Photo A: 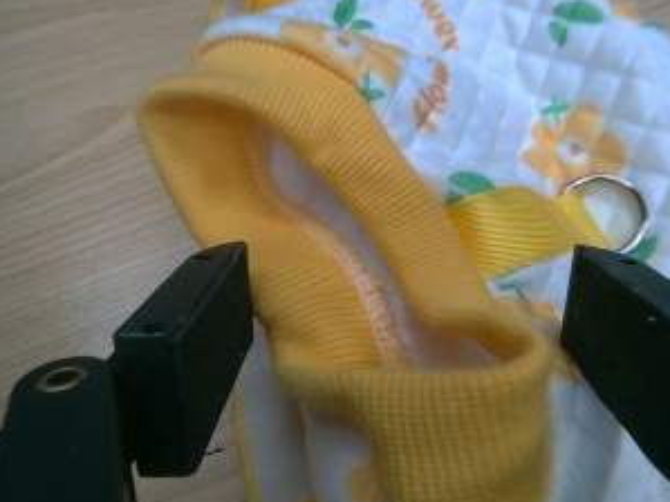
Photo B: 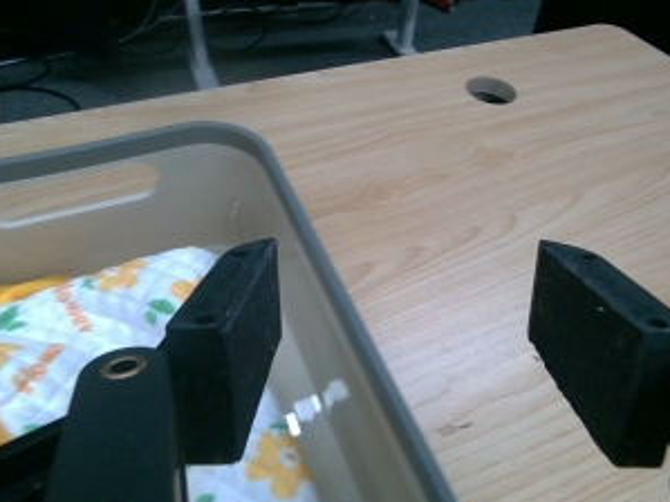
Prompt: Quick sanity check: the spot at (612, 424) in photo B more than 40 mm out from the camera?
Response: yes

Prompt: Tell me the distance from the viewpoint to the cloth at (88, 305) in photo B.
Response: about 238 mm

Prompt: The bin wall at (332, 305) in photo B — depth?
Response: about 194 mm

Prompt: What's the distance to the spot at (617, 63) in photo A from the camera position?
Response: about 133 mm

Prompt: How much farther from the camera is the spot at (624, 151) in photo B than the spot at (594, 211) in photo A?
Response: 273 mm

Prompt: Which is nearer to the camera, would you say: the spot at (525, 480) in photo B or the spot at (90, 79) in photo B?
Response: the spot at (525, 480) in photo B

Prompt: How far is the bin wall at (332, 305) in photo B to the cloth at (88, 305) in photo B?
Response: about 125 mm

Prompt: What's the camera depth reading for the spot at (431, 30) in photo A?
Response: about 141 mm

